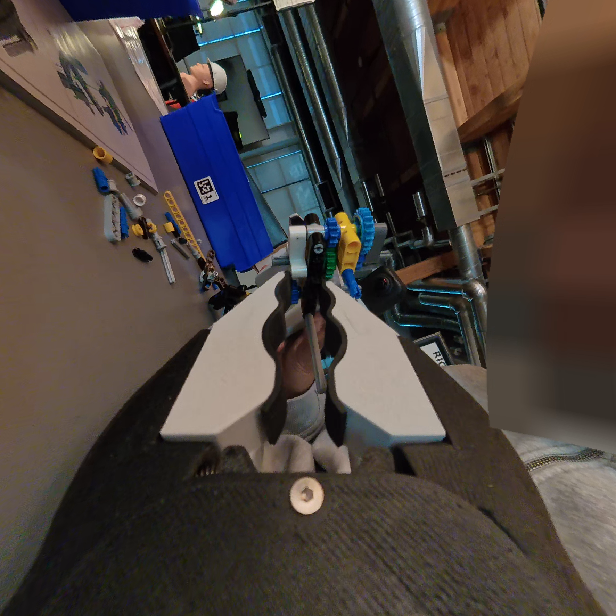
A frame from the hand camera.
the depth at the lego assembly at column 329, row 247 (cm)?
About 13.3 cm.
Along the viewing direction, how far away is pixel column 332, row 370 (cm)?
About 8.3 cm.
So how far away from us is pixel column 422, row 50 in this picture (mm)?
About 2291 mm.
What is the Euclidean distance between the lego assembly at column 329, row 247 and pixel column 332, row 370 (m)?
About 0.069 m.
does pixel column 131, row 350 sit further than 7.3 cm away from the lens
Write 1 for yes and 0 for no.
1
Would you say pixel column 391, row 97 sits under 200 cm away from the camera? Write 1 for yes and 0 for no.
0
